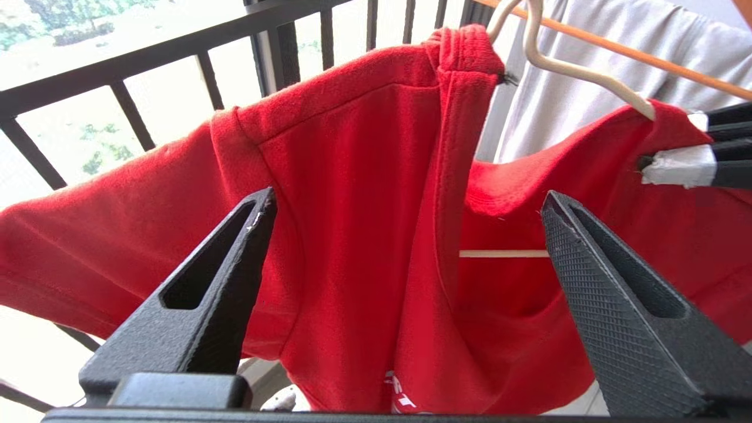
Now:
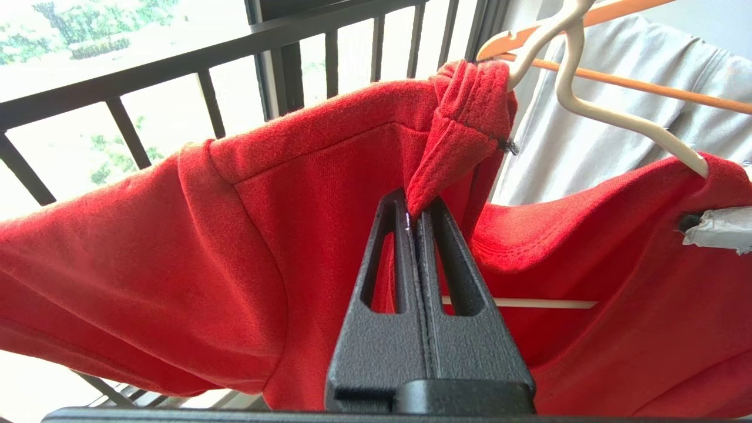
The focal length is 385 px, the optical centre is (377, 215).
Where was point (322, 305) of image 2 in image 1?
[339, 256]
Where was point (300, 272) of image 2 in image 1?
[319, 226]
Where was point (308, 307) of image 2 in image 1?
[327, 258]
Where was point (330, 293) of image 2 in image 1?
[346, 244]
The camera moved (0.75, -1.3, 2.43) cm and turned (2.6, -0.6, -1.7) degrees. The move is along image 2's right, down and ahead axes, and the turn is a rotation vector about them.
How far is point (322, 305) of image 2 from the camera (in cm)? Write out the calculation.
Match in image 1: (339, 256)
Lens distortion: small
With the camera's turn undone = (339, 256) rotated by (-2.6, 0.6, 1.7) degrees = (341, 273)
Shift in y = 273 - 305 = -32 px
Pixels from centre = 273 - 215 = 58 px
Depth = (focal length * move down - pixels from centre * move ahead) / shift = (385 * (-1.3) - 58 * 2.43) / (-32) = (-500.5 - 140.94) / (-32) = -641.44 / (-32) = 20.0 cm
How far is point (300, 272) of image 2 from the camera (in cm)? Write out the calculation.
Match in image 1: (319, 226)
Lens distortion: small
With the camera's turn undone = (319, 226) rotated by (-2.6, 0.6, 1.7) degrees = (322, 242)
Shift in y = 242 - 272 = -30 px
Pixels from centre = 242 - 215 = 27 px
Depth = (focal length * move down - pixels from centre * move ahead) / shift = (385 * (-1.3) - 27 * 2.43) / (-30) = (-500.5 - 65.61) / (-30) = -566.11 / (-30) = 18.9 cm
